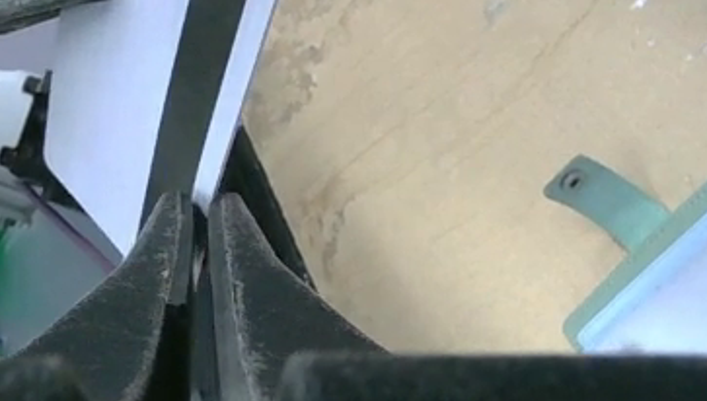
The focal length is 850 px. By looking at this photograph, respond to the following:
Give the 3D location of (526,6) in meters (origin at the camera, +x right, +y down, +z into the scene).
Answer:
(0.085, -0.098, 0.438)

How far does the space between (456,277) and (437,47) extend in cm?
13.5

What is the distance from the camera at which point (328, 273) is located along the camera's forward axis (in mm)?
492

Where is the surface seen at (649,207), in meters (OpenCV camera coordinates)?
(0.114, 0.001, 0.356)

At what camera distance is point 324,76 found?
554mm

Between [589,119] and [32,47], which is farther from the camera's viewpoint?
[32,47]

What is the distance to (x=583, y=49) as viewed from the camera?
40.4 cm

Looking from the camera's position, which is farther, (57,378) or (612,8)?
(612,8)

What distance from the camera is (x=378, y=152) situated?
19.29 inches

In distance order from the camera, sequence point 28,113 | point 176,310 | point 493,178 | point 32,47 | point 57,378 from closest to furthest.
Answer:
point 57,378
point 176,310
point 493,178
point 28,113
point 32,47

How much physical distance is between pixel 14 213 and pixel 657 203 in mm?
717

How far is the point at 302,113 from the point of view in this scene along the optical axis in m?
0.558

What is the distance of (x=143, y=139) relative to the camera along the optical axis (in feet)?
0.499

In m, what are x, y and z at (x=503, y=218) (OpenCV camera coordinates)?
(0.067, 0.007, 0.410)

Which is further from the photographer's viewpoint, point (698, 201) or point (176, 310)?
point (698, 201)

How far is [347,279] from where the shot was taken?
0.477m

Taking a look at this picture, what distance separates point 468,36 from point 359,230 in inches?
4.80

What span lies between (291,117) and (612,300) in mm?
275

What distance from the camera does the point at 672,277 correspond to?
1.093ft

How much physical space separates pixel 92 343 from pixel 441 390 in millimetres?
53

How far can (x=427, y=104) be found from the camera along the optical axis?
0.472 m

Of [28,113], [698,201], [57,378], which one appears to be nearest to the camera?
[57,378]

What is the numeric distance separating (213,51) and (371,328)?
33.7cm
